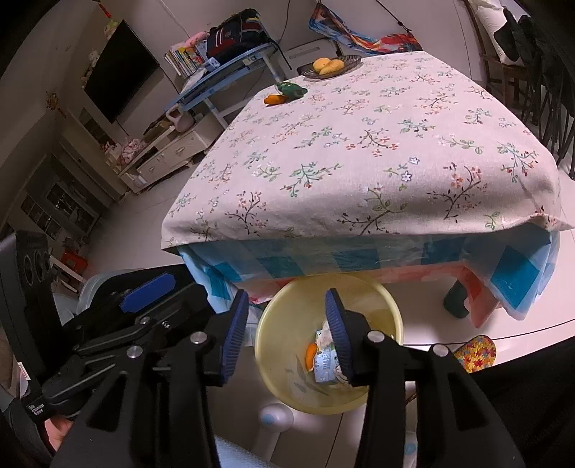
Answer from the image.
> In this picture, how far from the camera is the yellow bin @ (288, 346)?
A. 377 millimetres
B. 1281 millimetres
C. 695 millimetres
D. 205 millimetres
A.
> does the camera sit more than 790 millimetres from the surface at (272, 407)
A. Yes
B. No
B.
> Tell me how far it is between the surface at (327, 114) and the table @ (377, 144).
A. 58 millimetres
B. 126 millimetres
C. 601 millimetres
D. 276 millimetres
B.
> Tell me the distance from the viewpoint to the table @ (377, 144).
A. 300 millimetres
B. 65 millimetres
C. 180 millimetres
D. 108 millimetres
C.
